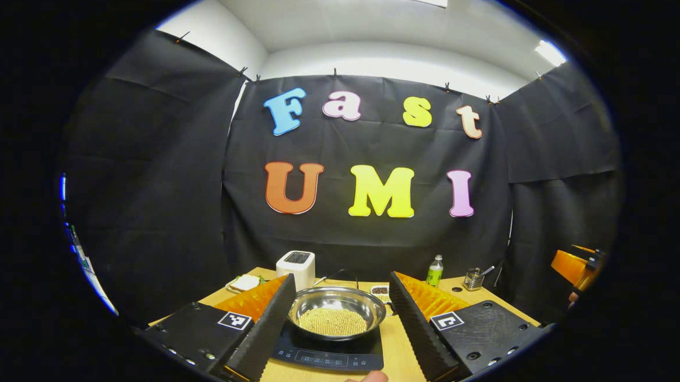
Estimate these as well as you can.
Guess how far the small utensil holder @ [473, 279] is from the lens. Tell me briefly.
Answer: From where the picture was taken, the small utensil holder @ [473, 279] is about 0.604 m away.
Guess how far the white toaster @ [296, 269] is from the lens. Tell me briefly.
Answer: From where the picture was taken, the white toaster @ [296, 269] is about 0.651 m away.
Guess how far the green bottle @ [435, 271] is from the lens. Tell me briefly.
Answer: From where the picture was taken, the green bottle @ [435, 271] is about 0.668 m away.
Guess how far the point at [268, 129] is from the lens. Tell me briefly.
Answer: From where the picture was taken, the point at [268, 129] is about 1.021 m away.
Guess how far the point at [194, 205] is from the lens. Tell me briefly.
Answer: From where the picture was taken, the point at [194, 205] is about 0.754 m away.
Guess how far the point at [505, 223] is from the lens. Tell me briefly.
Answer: From where the picture was taken, the point at [505, 223] is about 0.857 m away.
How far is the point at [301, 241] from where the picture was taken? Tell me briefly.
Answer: The distance between the lens and the point at [301, 241] is 0.990 m.
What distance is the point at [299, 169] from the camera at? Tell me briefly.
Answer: In camera coordinates, the point at [299, 169] has a depth of 1.008 m.
